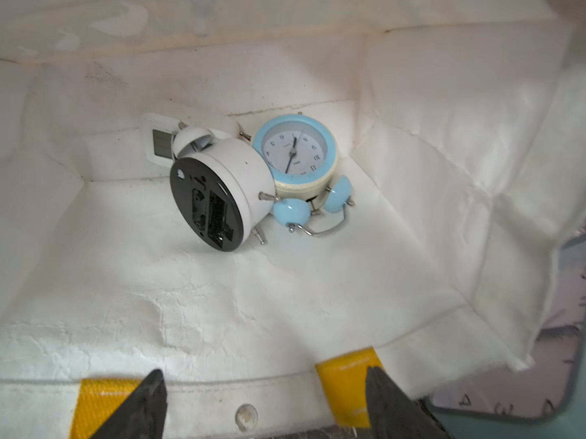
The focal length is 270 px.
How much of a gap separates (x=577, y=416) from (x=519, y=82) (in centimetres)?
13.8

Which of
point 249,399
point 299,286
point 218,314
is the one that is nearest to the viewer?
point 249,399

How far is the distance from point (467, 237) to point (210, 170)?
0.522 feet

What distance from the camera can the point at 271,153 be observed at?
0.828ft

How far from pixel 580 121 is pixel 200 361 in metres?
0.205

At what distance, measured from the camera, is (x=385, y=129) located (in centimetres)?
24.1

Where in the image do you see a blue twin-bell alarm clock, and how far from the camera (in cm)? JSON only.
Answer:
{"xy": [294, 154], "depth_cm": 25.2}

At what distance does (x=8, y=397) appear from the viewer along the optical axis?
11.6 cm

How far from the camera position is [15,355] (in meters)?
0.129

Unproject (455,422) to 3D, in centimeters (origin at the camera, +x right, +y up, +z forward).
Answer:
(10.5, -12.4, 18.6)

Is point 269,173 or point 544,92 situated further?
point 269,173

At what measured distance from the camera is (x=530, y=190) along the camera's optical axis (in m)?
0.112

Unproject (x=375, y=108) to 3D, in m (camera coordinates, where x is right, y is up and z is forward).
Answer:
(0.070, 0.091, 0.252)

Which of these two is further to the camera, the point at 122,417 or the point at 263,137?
the point at 263,137

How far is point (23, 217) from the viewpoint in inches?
6.96

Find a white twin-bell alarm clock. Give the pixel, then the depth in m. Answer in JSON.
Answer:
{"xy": [227, 182], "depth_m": 0.191}

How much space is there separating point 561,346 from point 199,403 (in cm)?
20.7

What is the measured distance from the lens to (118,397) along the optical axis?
0.138m

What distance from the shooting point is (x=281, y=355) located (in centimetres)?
18.8

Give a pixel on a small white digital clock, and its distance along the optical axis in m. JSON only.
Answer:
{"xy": [158, 143], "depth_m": 0.228}
